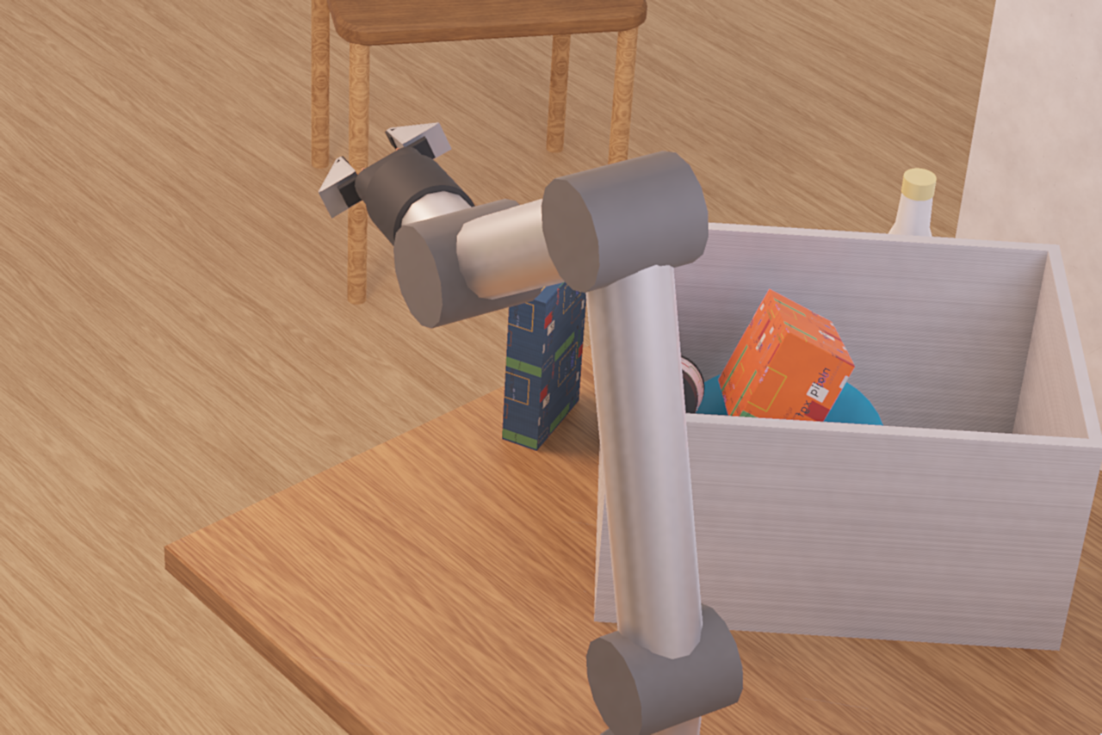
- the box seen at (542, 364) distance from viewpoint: 238 centimeters
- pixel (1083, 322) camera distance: 287 centimeters
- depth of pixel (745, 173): 420 centimeters
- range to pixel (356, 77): 362 centimeters
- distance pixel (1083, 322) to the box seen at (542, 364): 76 centimeters
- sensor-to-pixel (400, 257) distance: 206 centimeters
